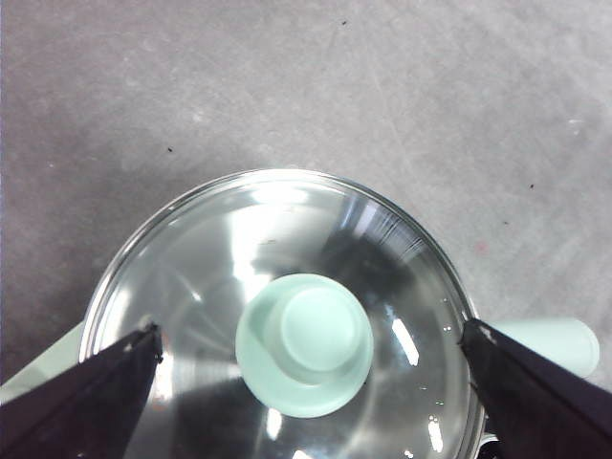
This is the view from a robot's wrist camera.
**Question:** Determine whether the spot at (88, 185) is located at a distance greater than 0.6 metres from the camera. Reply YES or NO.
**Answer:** NO.

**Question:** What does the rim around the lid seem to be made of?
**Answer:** Shiny metal

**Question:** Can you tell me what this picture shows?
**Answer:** A round, shiny pot lid with a knob on top is seen from above on a grey, speckled surface, with dark gripper fingers reaching in from the bottom corners.

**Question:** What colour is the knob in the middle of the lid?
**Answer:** The knob is a pale mint green.

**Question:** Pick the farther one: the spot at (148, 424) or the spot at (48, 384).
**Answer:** The spot at (148, 424).

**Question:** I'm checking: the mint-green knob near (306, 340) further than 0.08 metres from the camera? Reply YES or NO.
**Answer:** YES.

